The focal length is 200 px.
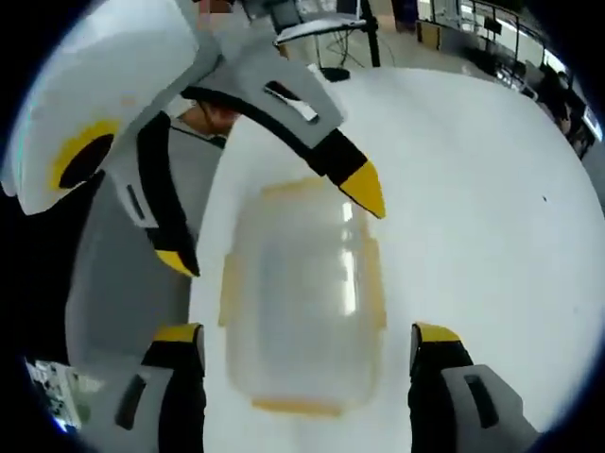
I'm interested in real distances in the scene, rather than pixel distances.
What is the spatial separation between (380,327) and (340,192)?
161mm

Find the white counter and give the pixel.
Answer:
(492, 217)

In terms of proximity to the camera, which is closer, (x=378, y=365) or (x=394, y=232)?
(x=378, y=365)

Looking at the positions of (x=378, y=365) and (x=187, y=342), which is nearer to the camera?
(x=187, y=342)

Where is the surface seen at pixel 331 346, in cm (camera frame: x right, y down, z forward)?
(2.4, 11.0, 17.1)

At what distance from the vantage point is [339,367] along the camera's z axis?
6.27 inches

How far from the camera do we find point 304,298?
0.650 ft

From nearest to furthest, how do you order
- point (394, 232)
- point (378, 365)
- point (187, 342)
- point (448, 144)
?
point (187, 342), point (378, 365), point (394, 232), point (448, 144)

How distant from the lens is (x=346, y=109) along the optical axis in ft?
1.05

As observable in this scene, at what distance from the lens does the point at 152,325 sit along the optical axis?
19.5 cm

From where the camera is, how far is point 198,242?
268mm

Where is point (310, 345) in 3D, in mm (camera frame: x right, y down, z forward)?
(4, 111, 176)

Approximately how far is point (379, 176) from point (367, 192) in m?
0.16

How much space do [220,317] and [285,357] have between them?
3.64 inches

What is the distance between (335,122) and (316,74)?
24 mm

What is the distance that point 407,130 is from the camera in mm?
265

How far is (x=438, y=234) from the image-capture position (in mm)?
189

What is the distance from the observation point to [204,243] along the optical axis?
263 millimetres
